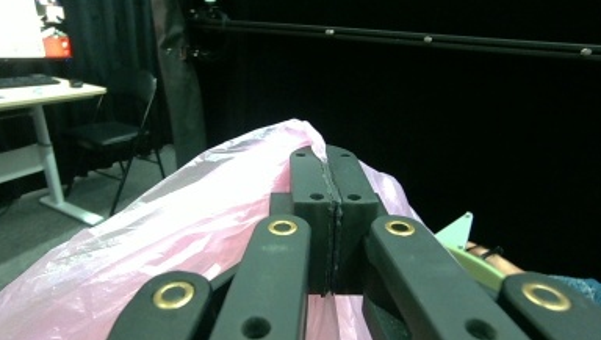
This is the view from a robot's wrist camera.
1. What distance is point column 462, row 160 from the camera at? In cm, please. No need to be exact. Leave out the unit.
118
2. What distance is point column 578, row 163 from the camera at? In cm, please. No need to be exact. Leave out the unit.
103
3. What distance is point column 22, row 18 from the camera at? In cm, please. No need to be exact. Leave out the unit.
164
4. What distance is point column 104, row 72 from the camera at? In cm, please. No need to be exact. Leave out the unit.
229
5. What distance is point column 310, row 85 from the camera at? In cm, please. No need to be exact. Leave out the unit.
135
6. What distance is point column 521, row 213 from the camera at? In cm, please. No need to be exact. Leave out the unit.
114
